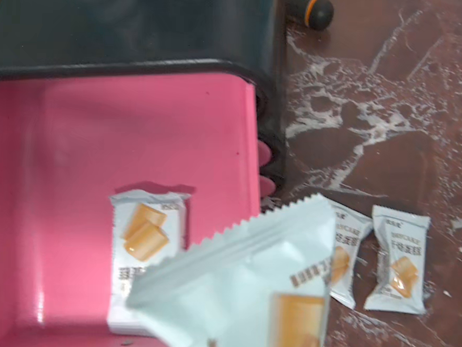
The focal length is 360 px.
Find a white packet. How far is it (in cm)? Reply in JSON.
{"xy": [400, 228], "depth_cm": 30.9}
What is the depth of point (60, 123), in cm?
24.6
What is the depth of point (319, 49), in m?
0.416
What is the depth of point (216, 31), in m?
0.195
